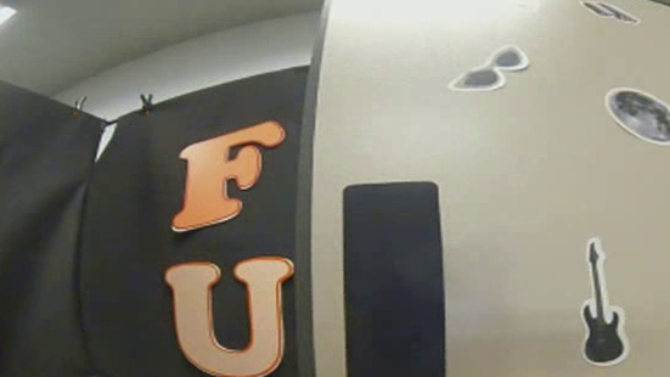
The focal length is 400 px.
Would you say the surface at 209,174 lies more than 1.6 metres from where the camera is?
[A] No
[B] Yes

[A] No

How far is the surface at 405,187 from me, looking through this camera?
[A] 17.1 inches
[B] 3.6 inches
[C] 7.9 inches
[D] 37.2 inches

[C] 7.9 inches

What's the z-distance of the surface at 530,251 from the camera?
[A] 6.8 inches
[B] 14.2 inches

[A] 6.8 inches

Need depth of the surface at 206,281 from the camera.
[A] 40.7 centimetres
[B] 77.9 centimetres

[B] 77.9 centimetres

